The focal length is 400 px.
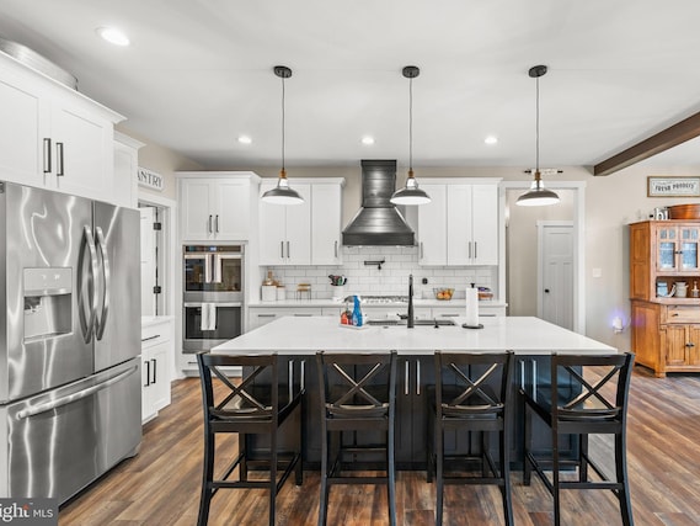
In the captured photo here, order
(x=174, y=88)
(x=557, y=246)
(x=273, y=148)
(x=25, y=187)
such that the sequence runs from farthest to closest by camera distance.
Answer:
(x=557, y=246) > (x=273, y=148) > (x=174, y=88) > (x=25, y=187)

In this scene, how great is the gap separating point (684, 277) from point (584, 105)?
3.24 m

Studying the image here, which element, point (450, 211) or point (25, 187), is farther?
point (450, 211)

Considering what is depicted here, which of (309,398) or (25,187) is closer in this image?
(25,187)

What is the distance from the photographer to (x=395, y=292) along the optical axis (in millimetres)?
5587

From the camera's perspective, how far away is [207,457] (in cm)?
209

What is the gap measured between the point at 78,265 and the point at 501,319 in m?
3.09

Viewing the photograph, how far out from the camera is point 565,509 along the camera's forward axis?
221cm

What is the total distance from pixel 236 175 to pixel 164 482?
346 cm

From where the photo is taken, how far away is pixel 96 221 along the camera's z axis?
8.36ft

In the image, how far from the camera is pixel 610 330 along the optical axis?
538cm

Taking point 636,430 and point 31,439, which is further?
point 636,430

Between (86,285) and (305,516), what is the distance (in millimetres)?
1831

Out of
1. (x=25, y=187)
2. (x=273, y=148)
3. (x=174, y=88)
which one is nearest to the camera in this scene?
(x=25, y=187)

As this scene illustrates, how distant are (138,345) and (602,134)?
472 centimetres

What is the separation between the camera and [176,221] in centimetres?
503

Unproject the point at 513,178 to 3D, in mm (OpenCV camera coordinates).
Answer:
(2265, -1173, 5495)

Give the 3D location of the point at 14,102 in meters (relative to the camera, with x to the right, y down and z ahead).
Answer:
(-1.73, -0.82, 2.16)

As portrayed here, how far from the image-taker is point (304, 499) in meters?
2.39

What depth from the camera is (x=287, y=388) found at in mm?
2627

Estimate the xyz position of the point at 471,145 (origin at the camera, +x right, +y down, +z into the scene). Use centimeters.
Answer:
(139, -133, 456)

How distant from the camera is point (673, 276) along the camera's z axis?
5001 millimetres

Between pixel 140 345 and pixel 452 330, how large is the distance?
7.48 feet
